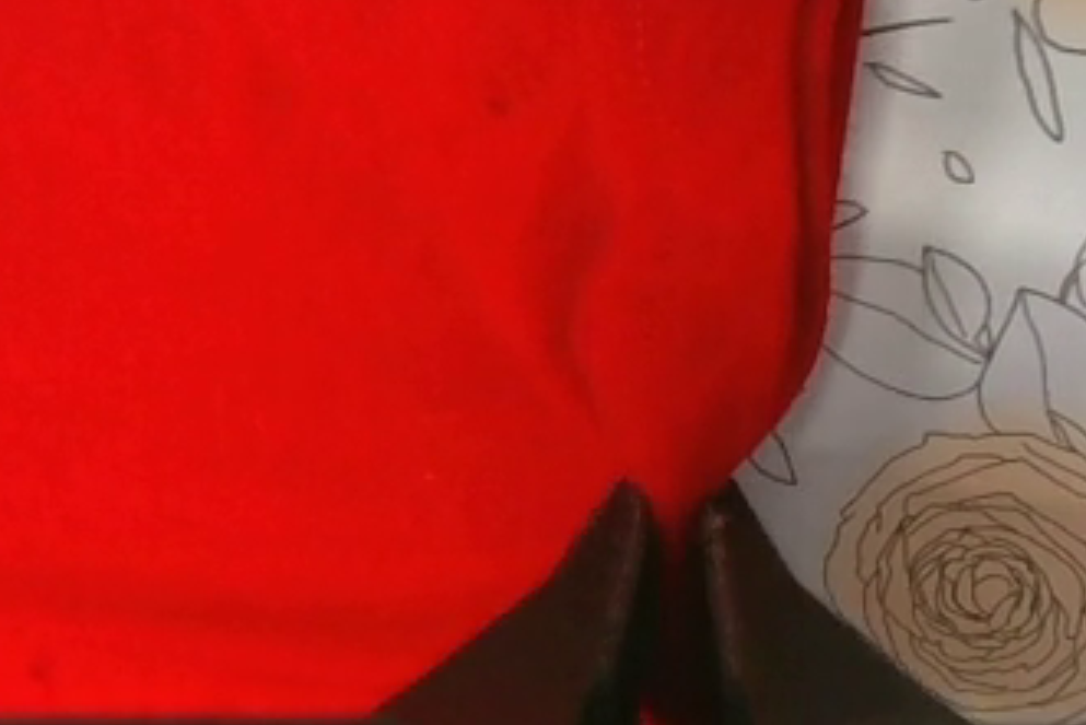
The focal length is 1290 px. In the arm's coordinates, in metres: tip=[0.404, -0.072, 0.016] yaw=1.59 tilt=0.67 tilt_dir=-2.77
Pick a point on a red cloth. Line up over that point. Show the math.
Red cloth: pixel (165, 306)
Going straight down, the gripper lands at: (674, 504)
Error right in the image: about -0.065 m
Error up in the image: about 0.020 m
Image right, in the arm's axes = (cos(yaw), sin(yaw)) = (cos(1.59), sin(1.59)) = (-0.019, 1.000)
Image up, in the arm's axes = (-sin(yaw), cos(yaw)) = (-1.000, -0.019)
Move = error right * image right + error up * image up = -0.065 * (-0.019, 1.000) + 0.020 * (-1.000, -0.019) = (-0.019, -0.065) m
Target = tip + move = (0.404, -0.072) + (-0.019, -0.065) = (0.385, -0.137) m
Length of the move = sqrt((-0.019)^2 + (-0.065)^2) = 0.068 m
Already lined up (within 0.02 m)? 0.068 >= 0.02, so no
